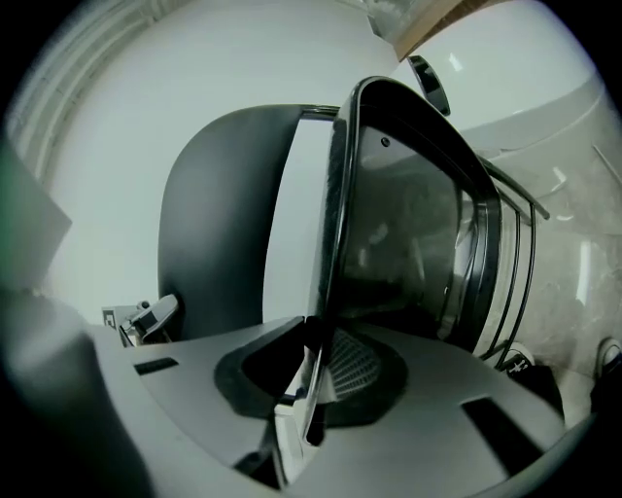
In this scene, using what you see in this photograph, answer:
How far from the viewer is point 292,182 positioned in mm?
415

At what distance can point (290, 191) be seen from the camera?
41.2 cm
